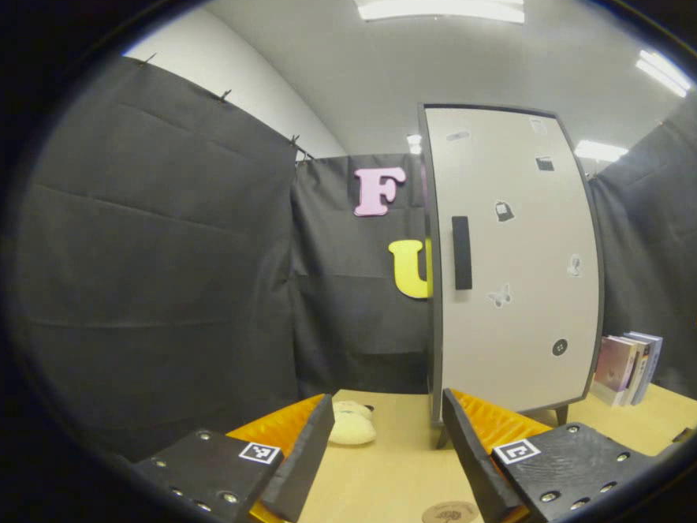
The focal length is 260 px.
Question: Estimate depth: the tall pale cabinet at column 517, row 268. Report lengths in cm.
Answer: 41.1 cm

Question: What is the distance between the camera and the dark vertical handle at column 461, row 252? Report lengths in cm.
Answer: 43.2 cm

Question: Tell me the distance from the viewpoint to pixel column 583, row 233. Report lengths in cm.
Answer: 37.0 cm

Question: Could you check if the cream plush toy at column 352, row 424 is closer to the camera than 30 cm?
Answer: no

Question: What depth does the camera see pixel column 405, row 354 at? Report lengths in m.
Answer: 1.193 m

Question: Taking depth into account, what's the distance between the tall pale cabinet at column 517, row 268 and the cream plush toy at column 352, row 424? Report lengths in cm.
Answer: 61.6 cm

